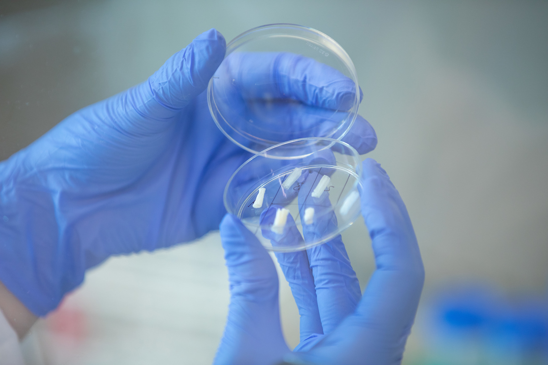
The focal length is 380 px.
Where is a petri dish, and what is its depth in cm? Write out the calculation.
Position in the image: (282, 87)
Edges: (207, 95), (356, 80)
Size in the image = √((356 - 207)² + (95 - 80)²) = 150 px
Actual size ≈ 5.9 cm
Depth = focal length × actual size / size in the image = 380 × 5.9 / 150 = 14.9 cm
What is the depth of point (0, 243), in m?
0.144
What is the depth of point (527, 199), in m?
0.144
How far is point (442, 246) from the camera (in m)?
0.143
